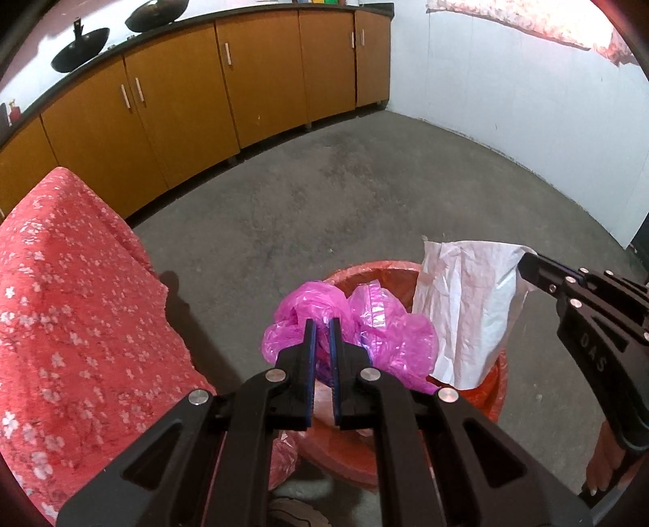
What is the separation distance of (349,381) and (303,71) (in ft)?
4.499

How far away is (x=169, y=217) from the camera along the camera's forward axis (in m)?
0.905

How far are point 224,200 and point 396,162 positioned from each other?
2.531 ft

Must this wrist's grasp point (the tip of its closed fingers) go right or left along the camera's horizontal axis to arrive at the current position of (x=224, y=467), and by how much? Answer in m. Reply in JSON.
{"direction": "left", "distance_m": 0.022}

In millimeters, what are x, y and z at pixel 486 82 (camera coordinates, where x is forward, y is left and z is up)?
(920, -940, 1046)

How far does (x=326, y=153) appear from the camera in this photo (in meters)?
1.118

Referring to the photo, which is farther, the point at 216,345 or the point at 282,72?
the point at 282,72

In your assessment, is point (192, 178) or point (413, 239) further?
point (192, 178)

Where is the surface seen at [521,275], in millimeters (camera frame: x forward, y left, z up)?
(133, -136, -8)

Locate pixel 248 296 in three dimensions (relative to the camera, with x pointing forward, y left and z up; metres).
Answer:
(0.651, 0.205, -0.088)

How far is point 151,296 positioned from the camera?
1.453 feet

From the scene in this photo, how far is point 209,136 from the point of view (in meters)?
0.913

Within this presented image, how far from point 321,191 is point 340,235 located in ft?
0.815

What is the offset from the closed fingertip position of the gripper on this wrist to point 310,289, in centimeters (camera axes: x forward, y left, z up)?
(0.1, 0.7, 2.1)

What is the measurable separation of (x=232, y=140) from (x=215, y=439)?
1.205 metres

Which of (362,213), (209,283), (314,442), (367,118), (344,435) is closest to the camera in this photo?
(314,442)

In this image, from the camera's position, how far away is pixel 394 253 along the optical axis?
2.337 ft

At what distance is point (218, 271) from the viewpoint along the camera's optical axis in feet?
2.334

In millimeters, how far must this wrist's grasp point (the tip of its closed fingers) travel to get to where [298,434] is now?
160

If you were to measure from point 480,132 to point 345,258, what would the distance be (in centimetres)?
130.0

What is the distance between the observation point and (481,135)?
118.3cm

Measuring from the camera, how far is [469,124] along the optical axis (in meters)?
1.197

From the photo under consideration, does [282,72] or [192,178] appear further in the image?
[192,178]

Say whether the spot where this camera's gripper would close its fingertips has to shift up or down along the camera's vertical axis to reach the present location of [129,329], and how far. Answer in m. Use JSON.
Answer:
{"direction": "down", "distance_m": 0.038}

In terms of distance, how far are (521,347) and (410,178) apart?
30.01 inches

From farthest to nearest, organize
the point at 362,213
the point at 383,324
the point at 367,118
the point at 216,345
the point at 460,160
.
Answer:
the point at 367,118, the point at 460,160, the point at 362,213, the point at 216,345, the point at 383,324

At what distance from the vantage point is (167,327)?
379mm
